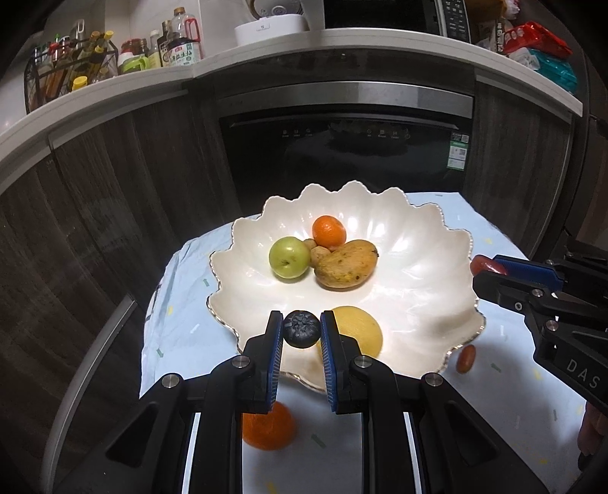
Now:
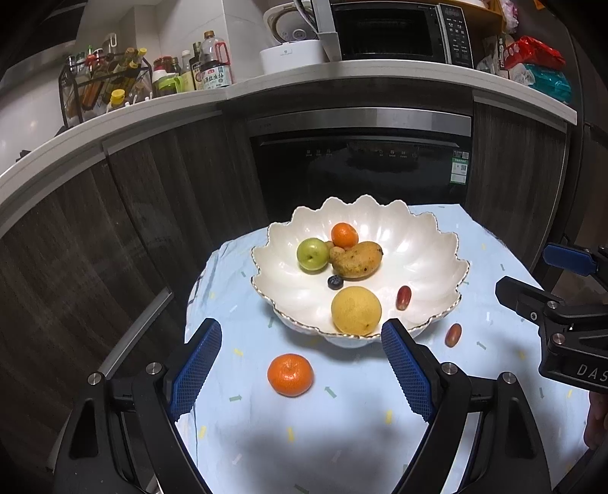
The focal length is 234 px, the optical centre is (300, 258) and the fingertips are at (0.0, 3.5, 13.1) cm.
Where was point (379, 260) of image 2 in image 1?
[374, 265]
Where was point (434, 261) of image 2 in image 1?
[442, 264]
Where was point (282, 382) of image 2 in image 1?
[257, 437]
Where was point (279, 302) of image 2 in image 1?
[246, 326]
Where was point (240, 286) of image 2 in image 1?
[202, 300]
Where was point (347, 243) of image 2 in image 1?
[332, 242]
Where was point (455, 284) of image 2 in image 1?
[472, 295]
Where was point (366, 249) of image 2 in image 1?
[358, 251]
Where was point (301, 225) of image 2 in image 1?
[274, 219]
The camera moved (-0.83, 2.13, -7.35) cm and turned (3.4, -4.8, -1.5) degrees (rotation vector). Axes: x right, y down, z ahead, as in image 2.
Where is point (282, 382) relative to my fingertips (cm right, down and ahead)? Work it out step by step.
Same point in image 1: (257, 437)
Lens distortion: too large to triangulate
Depth ≈ 20.0 cm
Right of the camera ≈ -1.7 cm
Down from the camera ≈ 11.7 cm
From the fingertips = (right, down, depth) - fingertips = (-1.7, 11.7, 20.0) - (0.0, 3.5, 13.1) = (-1.7, 8.2, 6.9) cm
Between the fingers? no
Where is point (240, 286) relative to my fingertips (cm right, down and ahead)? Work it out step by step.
Same point in image 1: (202, 300)
Lens distortion: small
Corrected for the turn = (202, 300) rotated by (-3.4, 4.8, 1.5) degrees = (222, 311)
Shift in y = 311 - 286 = 25 px
Pixels from centre = 311 - 258 = 53 px
Depth = (focal length * move down - pixels from centre * move ahead) / shift = (234 * 2.13 - 53 * (-7.35)) / 25 = (498.42 - (-389.55)) / 25 = 887.97 / 25 = 35.5 cm
Right of the camera ≈ -9.4 cm
Down from the camera ≈ 4.3 cm
From the fingertips = (right, down, depth) - fingertips = (-9.4, 4.3, 35.5) - (0.0, 3.5, 13.1) = (-9.4, 0.8, 22.4) cm
Between the fingers? no
